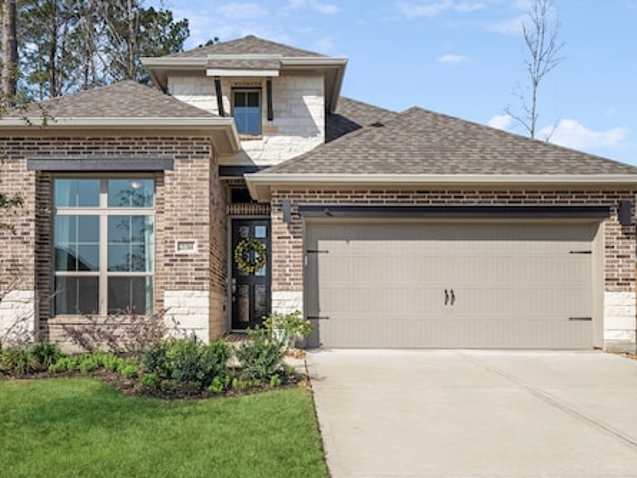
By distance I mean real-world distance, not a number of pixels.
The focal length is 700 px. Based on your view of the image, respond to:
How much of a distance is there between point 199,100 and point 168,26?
11764mm

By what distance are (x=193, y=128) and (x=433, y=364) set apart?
510cm

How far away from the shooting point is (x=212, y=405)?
7.15 meters

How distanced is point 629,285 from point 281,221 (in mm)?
5719

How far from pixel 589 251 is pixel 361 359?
4412 millimetres

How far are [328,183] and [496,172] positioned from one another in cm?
269

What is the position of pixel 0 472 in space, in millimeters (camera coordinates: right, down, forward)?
(-2301, 1696, 4966)

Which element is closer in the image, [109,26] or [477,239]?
[477,239]

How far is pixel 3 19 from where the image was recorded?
14.2 meters

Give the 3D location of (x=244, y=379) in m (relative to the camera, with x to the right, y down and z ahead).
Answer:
(-0.88, 1.66, 8.26)

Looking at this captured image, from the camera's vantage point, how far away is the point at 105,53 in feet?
80.2

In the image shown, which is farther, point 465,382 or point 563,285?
point 563,285

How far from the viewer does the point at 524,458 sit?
219 inches

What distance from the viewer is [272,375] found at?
828 centimetres

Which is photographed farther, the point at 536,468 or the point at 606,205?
the point at 606,205

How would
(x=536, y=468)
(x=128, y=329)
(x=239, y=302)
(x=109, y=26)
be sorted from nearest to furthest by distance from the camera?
(x=536, y=468)
(x=128, y=329)
(x=239, y=302)
(x=109, y=26)

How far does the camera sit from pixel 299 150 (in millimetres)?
13638

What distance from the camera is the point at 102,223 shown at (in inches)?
439

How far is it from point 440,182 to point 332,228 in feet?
6.24

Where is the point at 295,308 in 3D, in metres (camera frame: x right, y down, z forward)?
(-0.38, 1.13, 11.43)

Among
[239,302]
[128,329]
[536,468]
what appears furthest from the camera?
[239,302]

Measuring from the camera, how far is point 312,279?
11.7m

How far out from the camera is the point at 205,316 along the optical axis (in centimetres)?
1094
